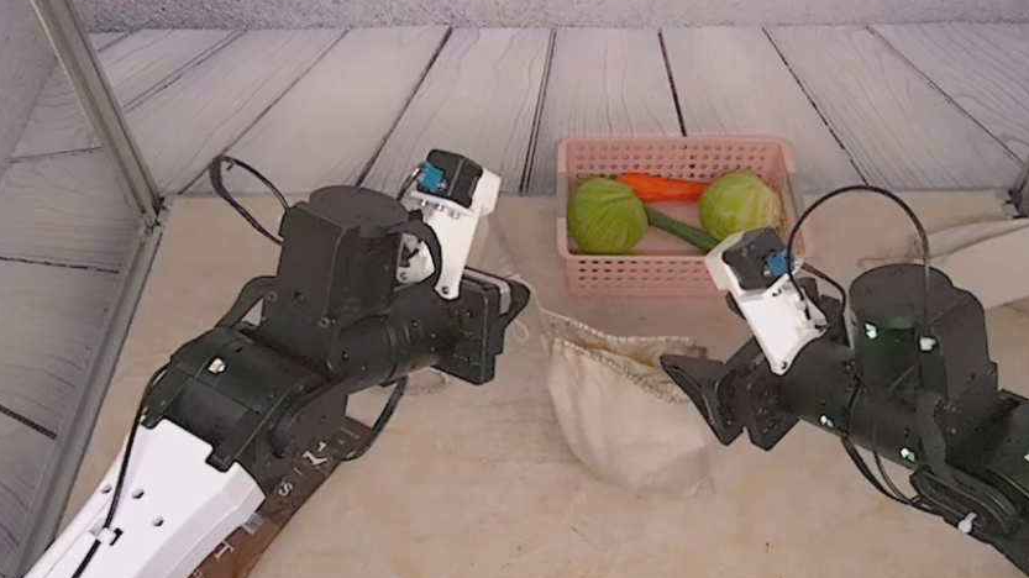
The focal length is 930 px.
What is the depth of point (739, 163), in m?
1.21
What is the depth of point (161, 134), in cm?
118.6
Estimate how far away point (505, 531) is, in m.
0.94
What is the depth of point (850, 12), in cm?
106.5
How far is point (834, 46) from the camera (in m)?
1.10
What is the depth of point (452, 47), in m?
1.10
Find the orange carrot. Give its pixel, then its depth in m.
(650, 187), 1.220 m
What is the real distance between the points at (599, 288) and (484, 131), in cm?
25.6
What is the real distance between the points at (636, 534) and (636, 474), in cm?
12.2
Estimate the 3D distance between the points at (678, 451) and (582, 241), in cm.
37.6
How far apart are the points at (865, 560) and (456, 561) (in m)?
0.40
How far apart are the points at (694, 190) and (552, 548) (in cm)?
50.4
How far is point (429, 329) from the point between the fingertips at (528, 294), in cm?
12.6
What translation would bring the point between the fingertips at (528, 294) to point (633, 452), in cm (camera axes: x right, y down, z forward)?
9.1, 14.3, 12.0
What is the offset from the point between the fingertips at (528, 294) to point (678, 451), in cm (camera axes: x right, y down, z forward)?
13.1, 14.1, 11.7
